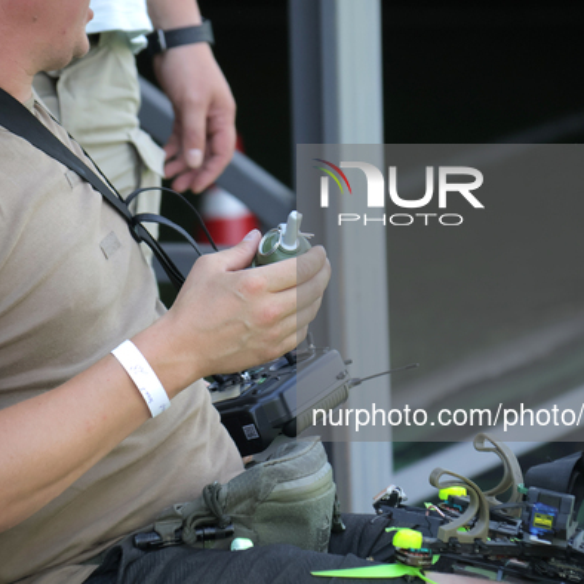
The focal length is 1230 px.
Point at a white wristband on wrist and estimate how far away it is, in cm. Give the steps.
Position in the image: (143, 377)
Edge pixels: (122, 343), (163, 409)
Size in pixels = sqrt((163 - 122)**2 + (409 - 343)**2) = 78 px
Real size ~ 5.9 cm
Depth = focal length * real size / size in pixels = 1230 * 5.9 / 78 = 93.0 cm
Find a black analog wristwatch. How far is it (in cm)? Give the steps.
Position in the image: (180, 37)
Edge pixels: (148, 43), (211, 30)
Size in pixels = sqrt((211 - 148)**2 + (43 - 30)**2) = 64 px
Real size ~ 7.6 cm
Depth = focal length * real size / size in pixels = 1230 * 7.6 / 64 = 146.1 cm
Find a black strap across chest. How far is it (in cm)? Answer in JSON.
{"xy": [11, 122], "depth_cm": 102.8}
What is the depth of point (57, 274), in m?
0.989
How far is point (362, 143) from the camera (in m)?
1.666
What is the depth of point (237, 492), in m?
1.034
